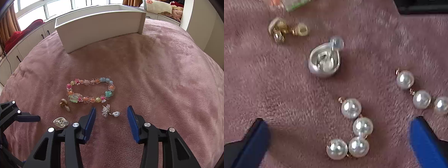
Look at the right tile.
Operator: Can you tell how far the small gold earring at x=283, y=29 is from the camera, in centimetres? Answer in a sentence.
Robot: The range from the camera to the small gold earring at x=283, y=29 is 15.1 centimetres.
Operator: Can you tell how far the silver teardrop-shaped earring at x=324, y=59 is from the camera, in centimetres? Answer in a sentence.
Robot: The range from the camera to the silver teardrop-shaped earring at x=324, y=59 is 14.3 centimetres.
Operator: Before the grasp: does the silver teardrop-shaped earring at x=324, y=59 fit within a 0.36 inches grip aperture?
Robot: no
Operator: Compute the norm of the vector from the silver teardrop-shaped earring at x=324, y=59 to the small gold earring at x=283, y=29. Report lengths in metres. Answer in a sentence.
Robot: The estimated distance from the small gold earring at x=283, y=29 to the silver teardrop-shaped earring at x=324, y=59 is 0.035 metres.
